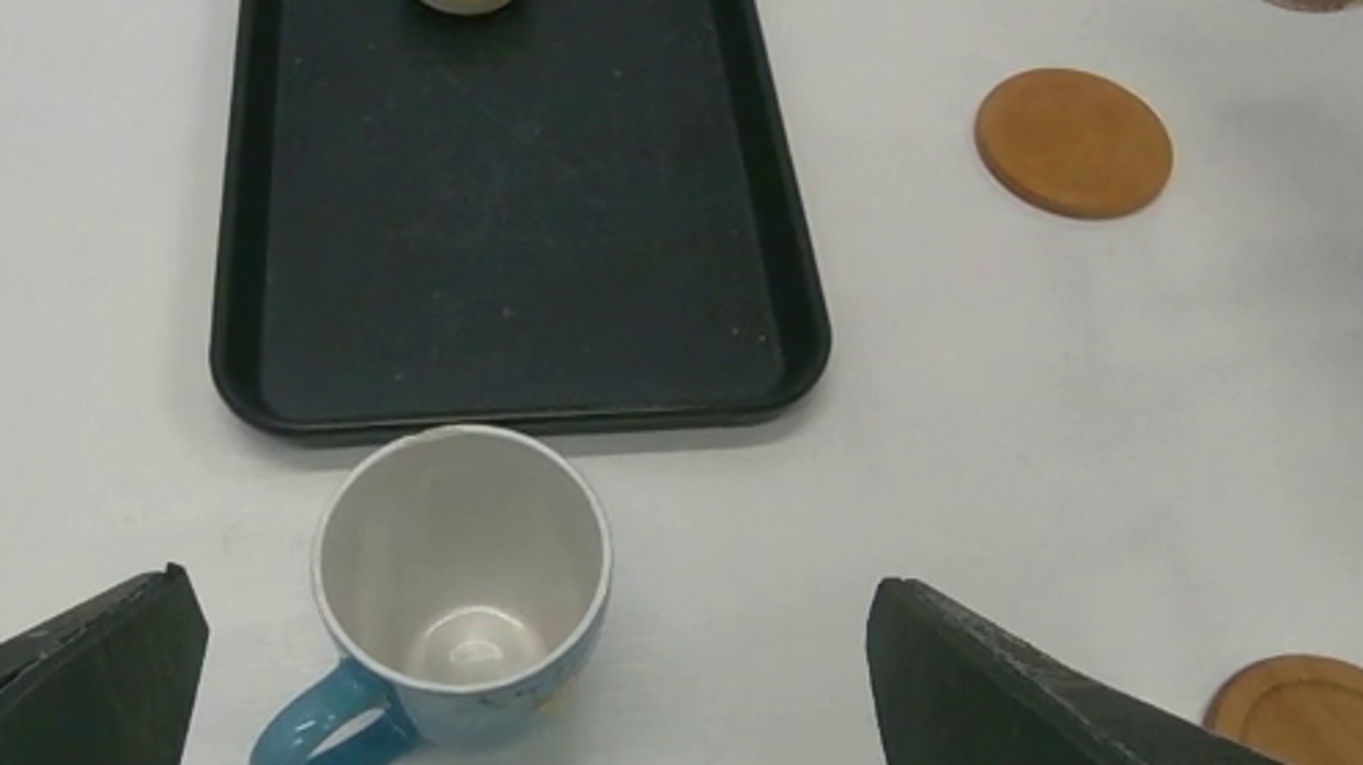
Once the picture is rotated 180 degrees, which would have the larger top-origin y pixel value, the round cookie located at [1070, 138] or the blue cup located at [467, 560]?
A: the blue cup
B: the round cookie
B
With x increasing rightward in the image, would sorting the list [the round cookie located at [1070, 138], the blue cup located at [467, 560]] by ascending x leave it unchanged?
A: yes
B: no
B
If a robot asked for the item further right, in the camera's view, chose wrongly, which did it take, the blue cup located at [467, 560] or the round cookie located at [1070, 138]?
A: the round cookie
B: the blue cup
B
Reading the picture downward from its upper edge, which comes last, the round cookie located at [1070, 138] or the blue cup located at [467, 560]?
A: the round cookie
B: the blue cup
B
